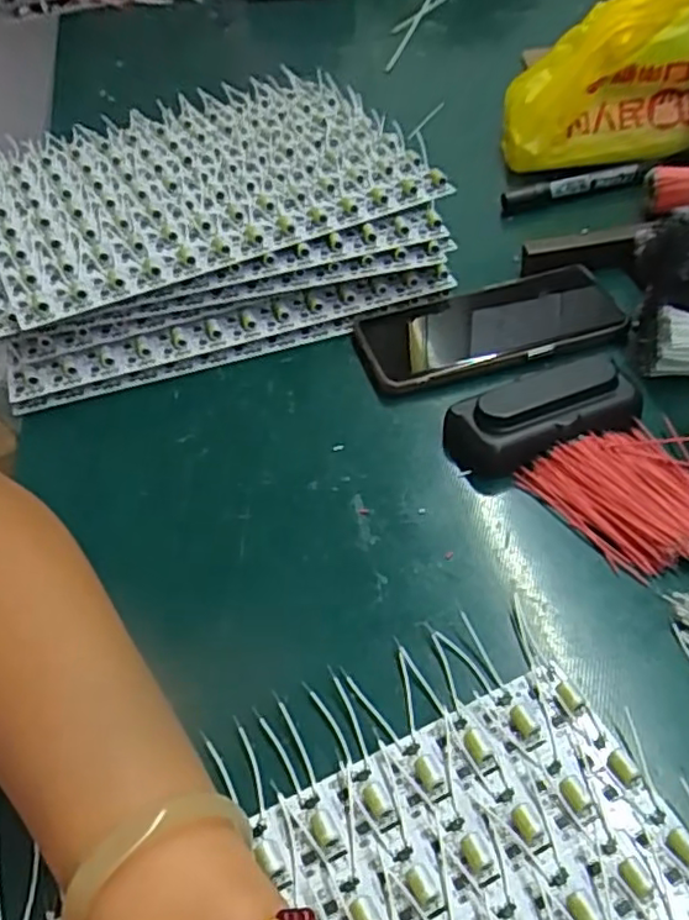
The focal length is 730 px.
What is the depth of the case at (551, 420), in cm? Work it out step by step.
Edges: (447, 457), (630, 379)
Real span: about 10.9 cm
Span in the image = sqrt((630 - 447)^2 + (457 - 379)^2) = 199 px
Depth = focal length * real span / span in the image = 730 * 10.9 / 199 = 40.0 cm
